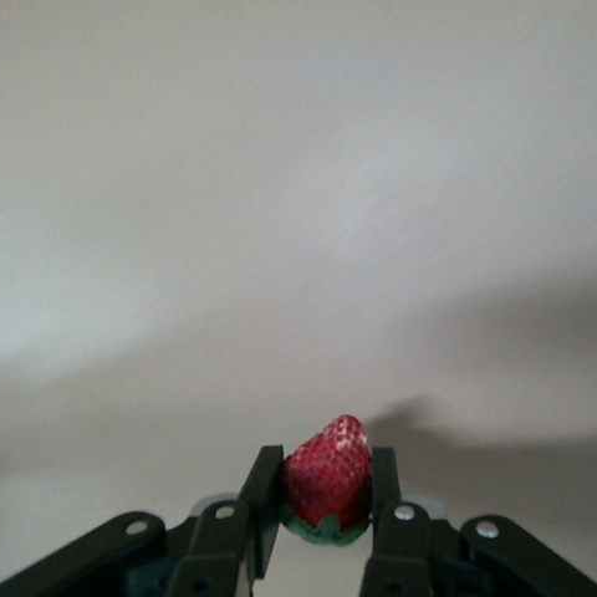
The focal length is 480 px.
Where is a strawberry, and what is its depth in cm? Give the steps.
Pixel: (326, 478)
Edges: (324, 542), (328, 424)
Apparent span = √((328 - 324)² + (542 - 424)²) = 118 px
Real span ≈ 3.4 cm
Depth = focal length · real span / apparent span = 480 · 3.4 / 118 = 13.8 cm
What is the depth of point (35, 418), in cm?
25.8
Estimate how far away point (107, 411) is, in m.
0.24
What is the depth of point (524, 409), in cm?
17.1
